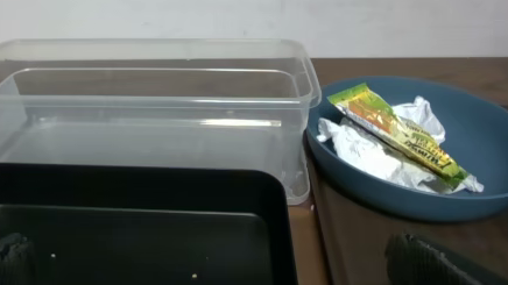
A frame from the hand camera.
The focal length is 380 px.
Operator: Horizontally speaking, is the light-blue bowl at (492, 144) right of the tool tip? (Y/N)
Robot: Y
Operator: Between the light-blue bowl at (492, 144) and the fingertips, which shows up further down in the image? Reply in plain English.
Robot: The fingertips are further down in the image.
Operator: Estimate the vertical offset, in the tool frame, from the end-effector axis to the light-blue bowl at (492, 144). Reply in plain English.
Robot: Shift 10.8 centimetres down.
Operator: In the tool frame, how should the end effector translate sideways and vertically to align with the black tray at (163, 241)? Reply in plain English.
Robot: Move 3.5 centimetres left and 14.7 centimetres down.
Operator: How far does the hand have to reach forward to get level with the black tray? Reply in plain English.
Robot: About 15.5 centimetres along the axis.
